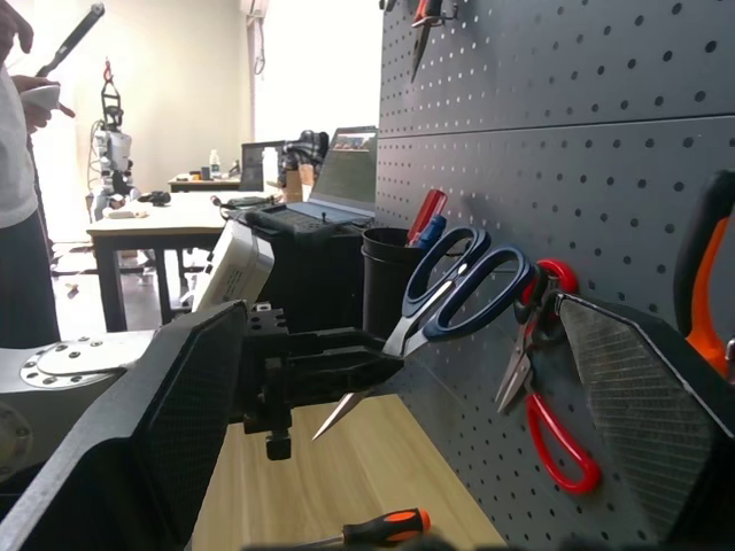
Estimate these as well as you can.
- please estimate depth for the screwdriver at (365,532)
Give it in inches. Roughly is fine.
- 17 inches
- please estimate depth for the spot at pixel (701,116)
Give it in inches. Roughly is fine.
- 9 inches
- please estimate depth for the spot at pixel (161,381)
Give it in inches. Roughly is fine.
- 3 inches
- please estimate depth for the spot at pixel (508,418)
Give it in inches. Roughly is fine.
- 16 inches
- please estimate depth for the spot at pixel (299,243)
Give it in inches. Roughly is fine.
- 31 inches
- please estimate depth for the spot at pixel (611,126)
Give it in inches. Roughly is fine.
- 11 inches
